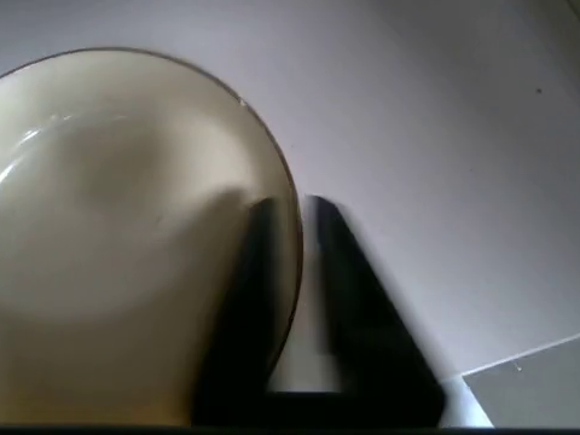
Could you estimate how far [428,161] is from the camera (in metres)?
0.158

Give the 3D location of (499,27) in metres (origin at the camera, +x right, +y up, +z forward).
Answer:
(0.089, 0.081, 0.173)

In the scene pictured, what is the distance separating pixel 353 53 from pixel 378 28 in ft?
0.056

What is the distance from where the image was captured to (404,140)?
16.1 centimetres

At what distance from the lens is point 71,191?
0.149 m

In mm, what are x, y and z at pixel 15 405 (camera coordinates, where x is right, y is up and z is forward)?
(-91, -62, 124)

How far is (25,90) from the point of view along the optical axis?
0.458 ft

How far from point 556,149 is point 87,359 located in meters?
0.191

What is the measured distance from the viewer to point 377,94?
0.549 feet

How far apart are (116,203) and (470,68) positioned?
0.506 feet

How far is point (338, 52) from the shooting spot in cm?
17.4

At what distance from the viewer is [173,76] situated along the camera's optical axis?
0.469ft

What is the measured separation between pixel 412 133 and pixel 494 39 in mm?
57

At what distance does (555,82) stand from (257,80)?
12.0cm

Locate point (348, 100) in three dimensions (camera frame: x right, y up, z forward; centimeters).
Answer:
(2.4, 4.9, 16.7)

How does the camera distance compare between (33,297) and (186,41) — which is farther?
(186,41)

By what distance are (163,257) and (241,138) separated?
54 millimetres

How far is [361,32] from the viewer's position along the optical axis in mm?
177

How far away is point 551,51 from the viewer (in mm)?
166
